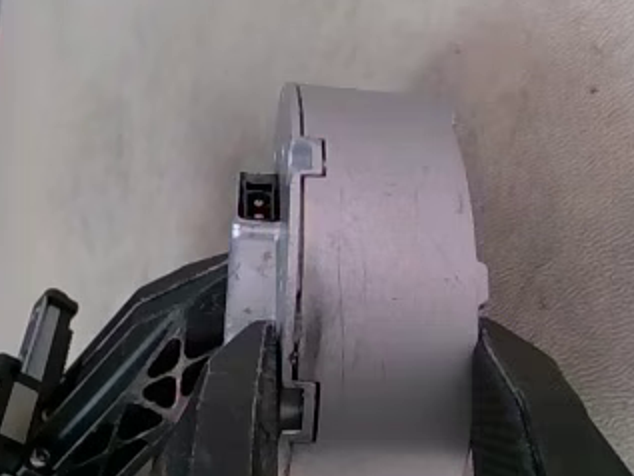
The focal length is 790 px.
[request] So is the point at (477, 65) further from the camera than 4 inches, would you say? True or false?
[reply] True
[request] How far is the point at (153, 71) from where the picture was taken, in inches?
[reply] Approximately 13 inches
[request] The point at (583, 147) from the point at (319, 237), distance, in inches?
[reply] Approximately 2 inches
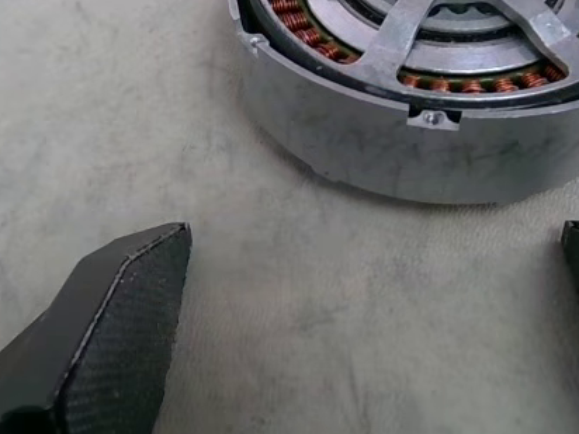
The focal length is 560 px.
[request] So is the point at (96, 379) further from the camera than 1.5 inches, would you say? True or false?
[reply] True
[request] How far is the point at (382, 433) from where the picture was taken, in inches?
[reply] Approximately 3 inches
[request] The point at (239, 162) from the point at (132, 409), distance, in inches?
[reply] Approximately 2 inches
